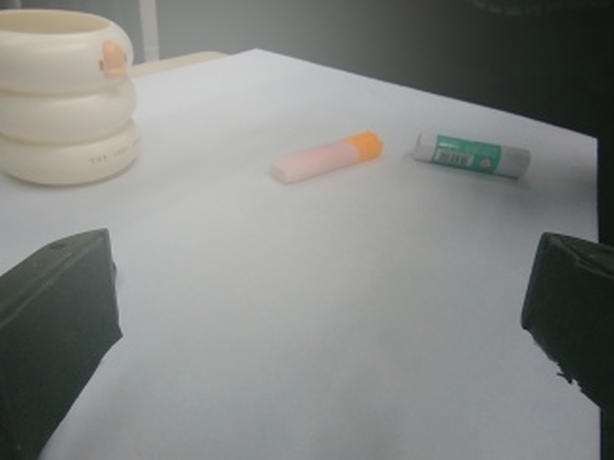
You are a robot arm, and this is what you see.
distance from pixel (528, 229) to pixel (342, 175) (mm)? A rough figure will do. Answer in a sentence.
A straight line from pixel (528, 229) to pixel (342, 175) would be 147 mm long.
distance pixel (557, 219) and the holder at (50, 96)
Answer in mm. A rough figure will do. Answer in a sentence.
Between pixel (557, 219) and the holder at (50, 96), the distance is 374 mm.
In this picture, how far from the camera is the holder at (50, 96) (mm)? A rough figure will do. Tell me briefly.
The camera depth at the holder at (50, 96) is 245 mm.
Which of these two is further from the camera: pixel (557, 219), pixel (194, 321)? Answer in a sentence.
Between pixel (557, 219) and pixel (194, 321), the greater distance from the camera belongs to pixel (557, 219).
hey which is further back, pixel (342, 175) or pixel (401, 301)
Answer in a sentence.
Of pixel (342, 175) and pixel (401, 301), the one with the larger depth is pixel (342, 175).
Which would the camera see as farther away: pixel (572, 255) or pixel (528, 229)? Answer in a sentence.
Between pixel (572, 255) and pixel (528, 229), the object deeper in the scene is pixel (528, 229).
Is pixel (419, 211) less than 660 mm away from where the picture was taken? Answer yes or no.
yes
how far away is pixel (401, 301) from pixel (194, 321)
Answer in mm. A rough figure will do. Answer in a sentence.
The direct distance between pixel (194, 321) and pixel (401, 301) works out to 113 mm.
